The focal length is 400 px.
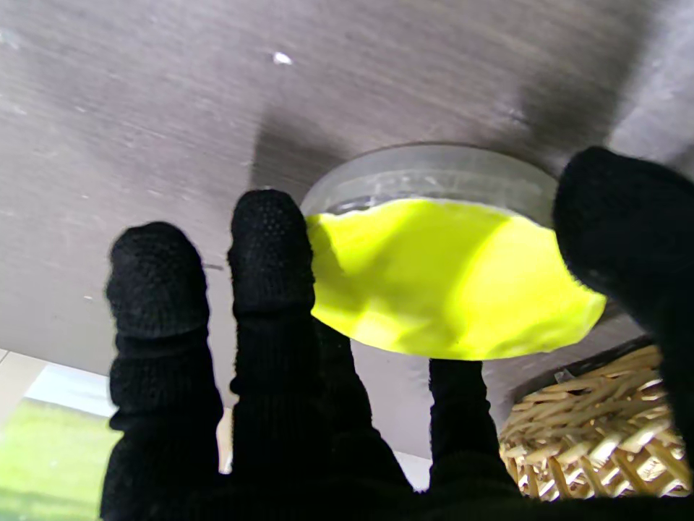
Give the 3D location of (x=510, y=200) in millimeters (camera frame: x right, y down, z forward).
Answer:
(36, -13, 87)

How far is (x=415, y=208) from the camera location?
0.089 m

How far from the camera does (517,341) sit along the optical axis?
13.3 cm

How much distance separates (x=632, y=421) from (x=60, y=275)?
0.252 meters

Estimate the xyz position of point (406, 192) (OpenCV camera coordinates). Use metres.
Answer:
(0.013, -0.015, 0.087)

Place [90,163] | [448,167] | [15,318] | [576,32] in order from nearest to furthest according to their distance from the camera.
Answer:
[576,32] < [448,167] < [90,163] < [15,318]

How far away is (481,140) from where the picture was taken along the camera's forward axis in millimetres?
89

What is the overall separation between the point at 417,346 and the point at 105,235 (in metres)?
0.129

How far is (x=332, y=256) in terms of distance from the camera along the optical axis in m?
0.108

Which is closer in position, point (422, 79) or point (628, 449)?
point (422, 79)

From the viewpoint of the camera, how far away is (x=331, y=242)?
0.103 meters

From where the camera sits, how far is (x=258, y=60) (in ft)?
0.265

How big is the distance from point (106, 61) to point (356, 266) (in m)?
0.077

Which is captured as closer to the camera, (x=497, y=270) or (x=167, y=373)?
(x=167, y=373)

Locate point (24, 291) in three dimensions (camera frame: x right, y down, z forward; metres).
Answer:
(-0.194, 0.018, 0.230)

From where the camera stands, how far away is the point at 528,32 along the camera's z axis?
0.068 m

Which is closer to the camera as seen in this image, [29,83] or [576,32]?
[576,32]

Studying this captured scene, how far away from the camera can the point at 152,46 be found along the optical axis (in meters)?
0.082

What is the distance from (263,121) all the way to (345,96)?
22 millimetres

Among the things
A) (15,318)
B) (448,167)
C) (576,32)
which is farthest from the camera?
(15,318)

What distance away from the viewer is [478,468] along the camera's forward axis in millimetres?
121

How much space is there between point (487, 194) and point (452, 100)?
0.83 inches

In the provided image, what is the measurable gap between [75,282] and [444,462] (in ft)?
0.645
